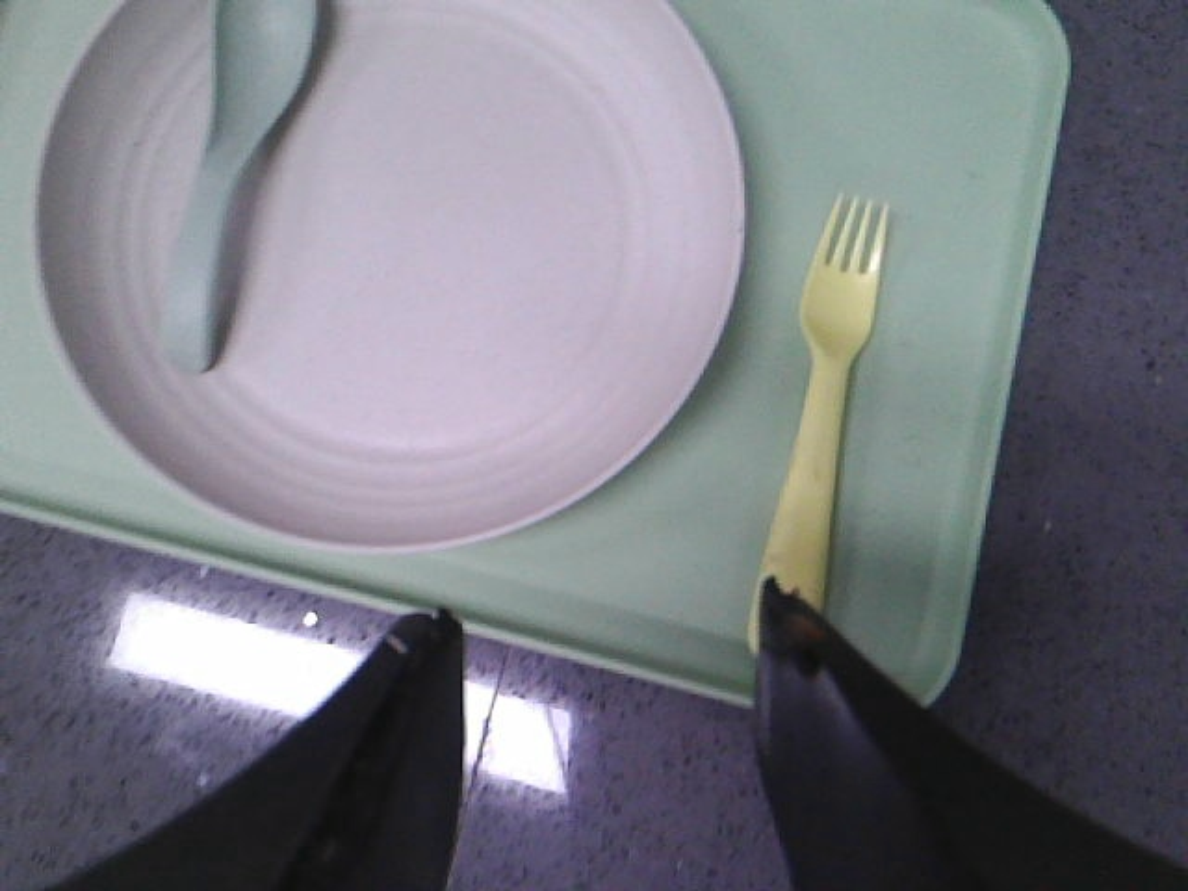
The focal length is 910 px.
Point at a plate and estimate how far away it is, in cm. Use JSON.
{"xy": [489, 227], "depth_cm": 31.9}
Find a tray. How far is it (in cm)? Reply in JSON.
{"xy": [921, 106], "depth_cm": 32.5}
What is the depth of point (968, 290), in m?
0.32
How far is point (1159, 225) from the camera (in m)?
0.32
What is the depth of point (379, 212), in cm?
32.0
